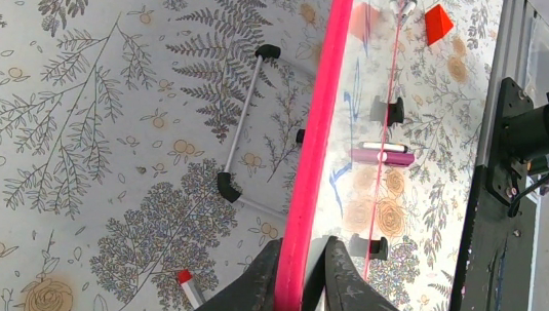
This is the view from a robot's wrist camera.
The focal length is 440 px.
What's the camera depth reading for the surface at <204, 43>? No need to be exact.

39 cm

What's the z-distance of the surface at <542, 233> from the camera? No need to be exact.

58 cm

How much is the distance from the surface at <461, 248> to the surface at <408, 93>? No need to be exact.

19 cm

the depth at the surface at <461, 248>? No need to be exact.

50 cm

